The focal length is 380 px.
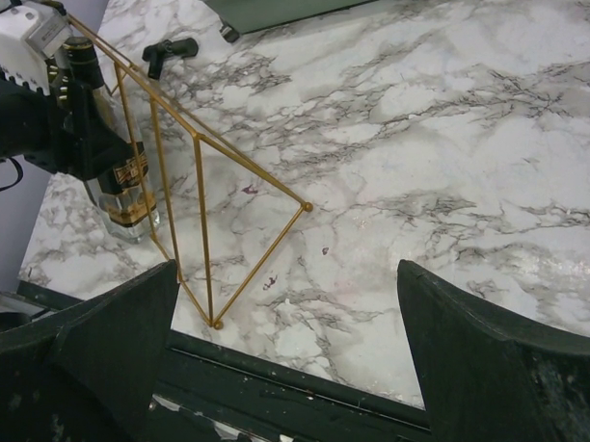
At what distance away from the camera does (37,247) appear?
2.439ft

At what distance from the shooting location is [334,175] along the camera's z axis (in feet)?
1.53

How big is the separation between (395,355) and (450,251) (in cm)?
12.0

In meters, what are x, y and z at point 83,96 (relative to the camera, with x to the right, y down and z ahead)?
(-0.202, -0.119, 0.360)

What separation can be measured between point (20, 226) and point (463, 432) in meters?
0.91

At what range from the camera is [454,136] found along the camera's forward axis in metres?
0.41

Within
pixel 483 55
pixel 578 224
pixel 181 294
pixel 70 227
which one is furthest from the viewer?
pixel 70 227

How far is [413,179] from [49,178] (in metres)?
0.76

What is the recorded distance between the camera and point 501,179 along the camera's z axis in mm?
375

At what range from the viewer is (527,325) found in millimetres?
82

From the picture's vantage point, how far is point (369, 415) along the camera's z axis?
38.1 cm

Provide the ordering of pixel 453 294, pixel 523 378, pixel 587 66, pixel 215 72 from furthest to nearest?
1. pixel 215 72
2. pixel 587 66
3. pixel 453 294
4. pixel 523 378

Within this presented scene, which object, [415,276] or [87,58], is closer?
[415,276]

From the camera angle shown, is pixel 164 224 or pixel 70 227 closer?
pixel 164 224

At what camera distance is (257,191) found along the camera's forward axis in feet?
1.70

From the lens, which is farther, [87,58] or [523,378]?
[87,58]

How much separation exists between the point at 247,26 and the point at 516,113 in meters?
0.41

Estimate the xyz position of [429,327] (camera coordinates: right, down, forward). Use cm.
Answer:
(3.9, 3.1, 11.0)

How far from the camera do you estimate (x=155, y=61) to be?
681 millimetres

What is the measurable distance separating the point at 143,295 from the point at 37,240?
0.78 metres

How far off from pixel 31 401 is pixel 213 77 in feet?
2.02

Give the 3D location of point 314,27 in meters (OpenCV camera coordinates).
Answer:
(0.029, -0.280, 0.543)

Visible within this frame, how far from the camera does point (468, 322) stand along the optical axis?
0.277ft
